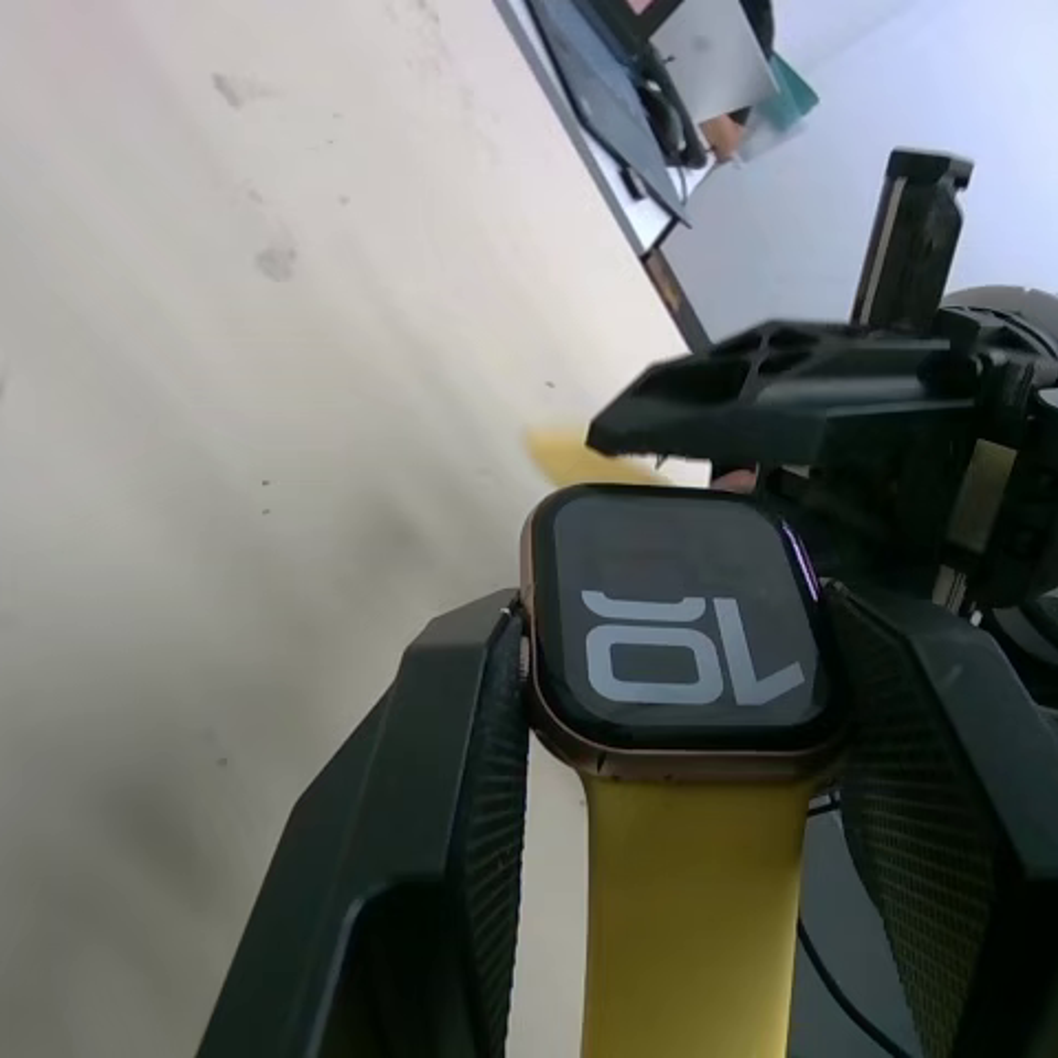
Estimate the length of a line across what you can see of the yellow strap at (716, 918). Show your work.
True size ≈ 2.2 cm
Opposite edges: (590, 918), (795, 919)
Apparent size = √((795 − 590)² + (919 − 918)²) = 205 px
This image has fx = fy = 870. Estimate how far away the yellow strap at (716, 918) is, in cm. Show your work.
Distance from the camera = focal length × true size / apparent size = 870 × 2.2 / 205 = 9.3 cm
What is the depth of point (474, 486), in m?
0.267
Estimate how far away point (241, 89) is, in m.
0.244
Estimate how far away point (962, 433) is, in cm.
14.6
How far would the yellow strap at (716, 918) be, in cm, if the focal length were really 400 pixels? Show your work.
Distance from the camera = focal length × true size / apparent size = 400 × 2.2 / 205 = 4.3 cm
